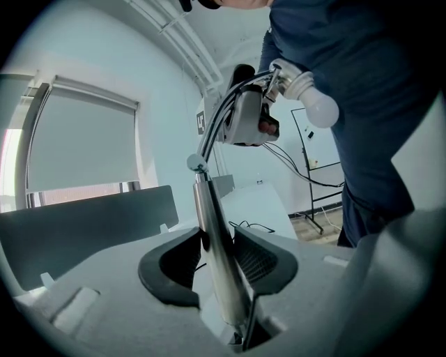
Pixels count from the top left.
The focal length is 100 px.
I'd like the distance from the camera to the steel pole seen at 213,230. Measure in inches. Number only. 4
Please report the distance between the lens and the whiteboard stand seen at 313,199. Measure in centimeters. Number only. 133
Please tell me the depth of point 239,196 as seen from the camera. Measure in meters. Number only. 1.11
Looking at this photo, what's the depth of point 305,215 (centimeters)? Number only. 146
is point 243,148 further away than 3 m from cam no
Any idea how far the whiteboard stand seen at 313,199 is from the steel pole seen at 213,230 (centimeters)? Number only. 191
